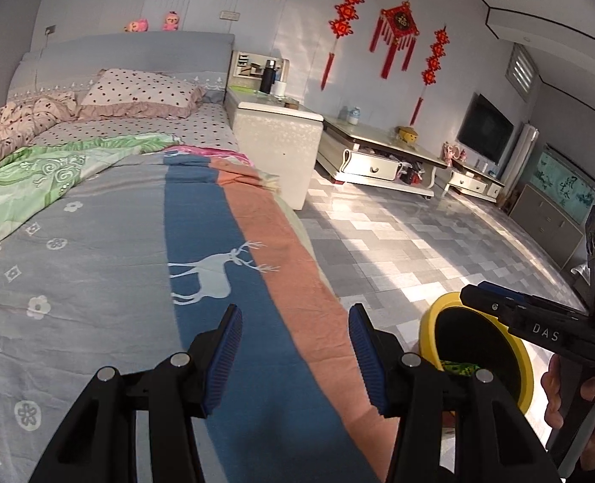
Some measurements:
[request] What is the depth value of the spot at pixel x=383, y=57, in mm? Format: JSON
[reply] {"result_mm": 2079}
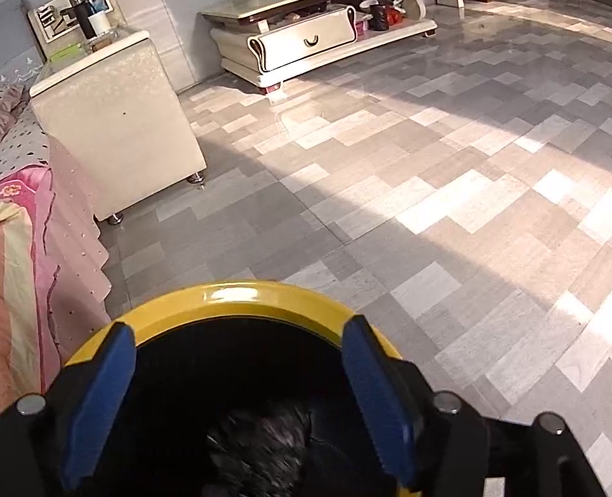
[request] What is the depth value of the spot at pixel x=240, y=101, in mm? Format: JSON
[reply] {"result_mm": 1910}
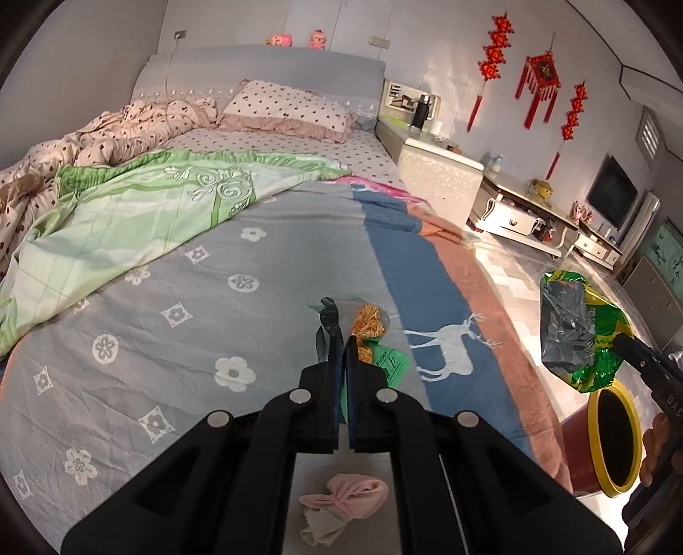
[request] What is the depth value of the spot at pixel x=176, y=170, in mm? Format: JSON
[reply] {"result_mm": 545}
